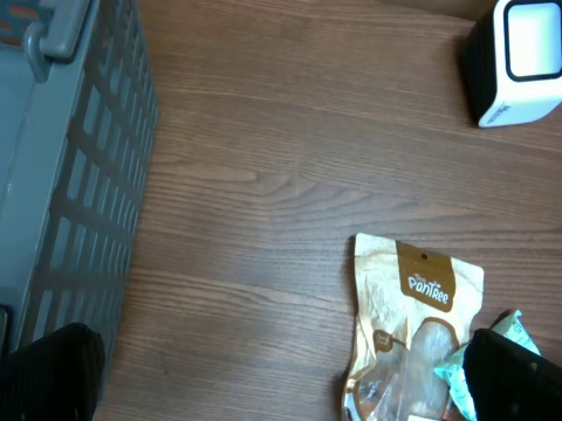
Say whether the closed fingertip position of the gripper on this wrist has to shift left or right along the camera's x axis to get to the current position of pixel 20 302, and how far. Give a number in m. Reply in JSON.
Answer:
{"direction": "left", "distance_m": 0.089}

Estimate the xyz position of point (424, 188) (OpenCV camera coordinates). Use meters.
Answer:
(0.165, -0.025, 0.439)

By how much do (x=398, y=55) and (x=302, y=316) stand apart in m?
0.336

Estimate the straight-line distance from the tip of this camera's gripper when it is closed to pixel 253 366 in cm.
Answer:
31.3

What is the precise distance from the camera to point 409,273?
0.379 metres

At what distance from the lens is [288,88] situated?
44.8 cm

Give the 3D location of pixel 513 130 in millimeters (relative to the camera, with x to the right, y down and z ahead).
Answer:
(286, -99, 465)

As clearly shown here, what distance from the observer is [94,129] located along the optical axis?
0.205 meters

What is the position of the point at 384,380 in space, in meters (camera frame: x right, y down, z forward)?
(0.099, 0.163, 0.361)

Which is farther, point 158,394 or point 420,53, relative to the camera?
point 420,53

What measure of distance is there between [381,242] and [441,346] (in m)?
0.121

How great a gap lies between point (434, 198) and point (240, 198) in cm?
22.2

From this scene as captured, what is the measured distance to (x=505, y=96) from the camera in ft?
1.328

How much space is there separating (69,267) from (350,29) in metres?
0.425

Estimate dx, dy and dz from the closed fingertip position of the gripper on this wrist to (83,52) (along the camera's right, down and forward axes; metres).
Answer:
(-0.082, -0.101, 0.064)

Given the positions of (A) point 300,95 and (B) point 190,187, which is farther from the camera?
(A) point 300,95

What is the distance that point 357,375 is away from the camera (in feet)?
1.208

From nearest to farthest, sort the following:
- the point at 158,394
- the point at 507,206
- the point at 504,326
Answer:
the point at 158,394 → the point at 504,326 → the point at 507,206

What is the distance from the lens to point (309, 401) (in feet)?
1.246

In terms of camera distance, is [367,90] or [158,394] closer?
[158,394]

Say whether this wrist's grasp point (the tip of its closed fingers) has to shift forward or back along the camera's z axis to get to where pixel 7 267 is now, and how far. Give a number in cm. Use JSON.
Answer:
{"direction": "forward", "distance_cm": 3.7}

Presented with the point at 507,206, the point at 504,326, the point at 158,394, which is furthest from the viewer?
the point at 507,206

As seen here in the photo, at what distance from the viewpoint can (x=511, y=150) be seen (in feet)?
1.507

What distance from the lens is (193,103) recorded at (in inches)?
17.03

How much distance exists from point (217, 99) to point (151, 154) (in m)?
0.098

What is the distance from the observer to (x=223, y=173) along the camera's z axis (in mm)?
419

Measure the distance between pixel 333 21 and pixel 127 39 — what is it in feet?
1.013
